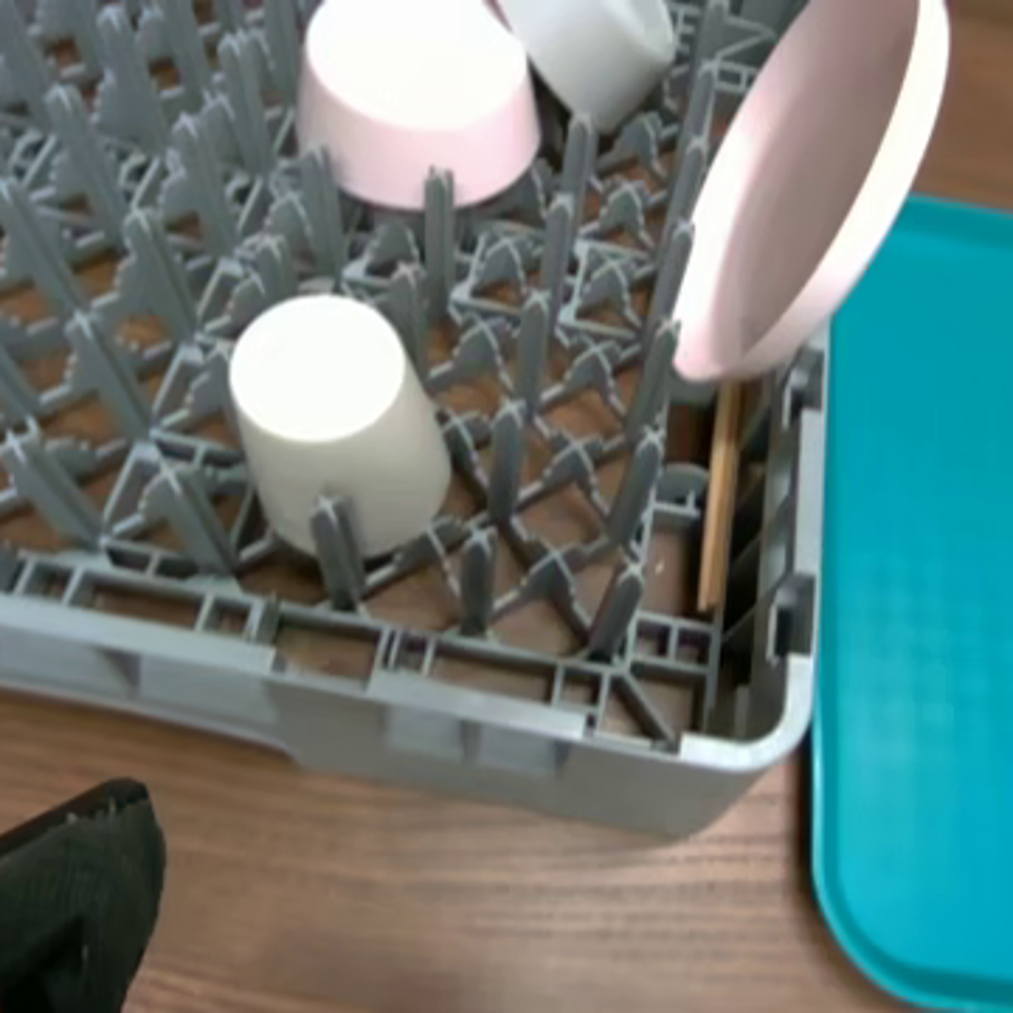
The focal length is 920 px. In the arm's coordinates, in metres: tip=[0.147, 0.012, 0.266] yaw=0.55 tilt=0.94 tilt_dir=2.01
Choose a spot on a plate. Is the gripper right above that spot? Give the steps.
Plate: pixel (808, 184)
Spot straight below the gripper: (483, 939)
Offset right in the picture ≈ 0.116 m
Offset up in the picture ≈ 0.297 m
Picture right, in the arm's axes = (cos(yaw), sin(yaw)) = (cos(0.55), sin(0.55)) = (0.853, 0.523)
Picture up, in the arm's axes = (-sin(yaw), cos(yaw)) = (-0.523, 0.853)
Move = offset right × picture right + offset up × picture up = 0.116 × (0.853, 0.523) + 0.297 × (-0.523, 0.853) = (-0.056, 0.314) m
Target = tip + move = (0.147, 0.012) + (-0.056, 0.314) = (0.091, 0.326) m
Length of the move = √((-0.056)² + 0.314²) = 0.319 m
Lined up (within 0.02 m)? 0.319 ≥ 0.02, so no
